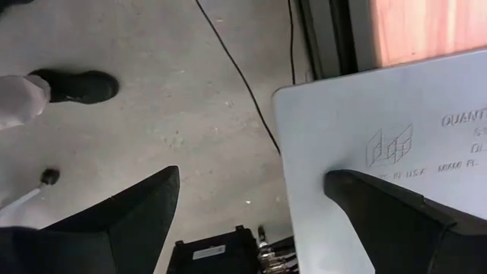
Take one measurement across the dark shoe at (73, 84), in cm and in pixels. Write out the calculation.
True size: about 9.5 cm
Edges: (73, 101), (74, 73)
Size in the image = sqrt((74 - 73)^2 + (101 - 73)^2) = 28 px
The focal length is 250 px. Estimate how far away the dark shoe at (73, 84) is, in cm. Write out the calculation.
Distance from the camera = focal length * true size / size in the image = 250 * 9.5 / 28 = 84.8 cm
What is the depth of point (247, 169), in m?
1.064
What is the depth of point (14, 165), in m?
1.019
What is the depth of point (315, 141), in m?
0.105
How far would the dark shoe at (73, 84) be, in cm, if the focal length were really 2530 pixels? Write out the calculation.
Distance from the camera = focal length * true size / size in the image = 2530 * 9.5 / 28 = 858.4 cm
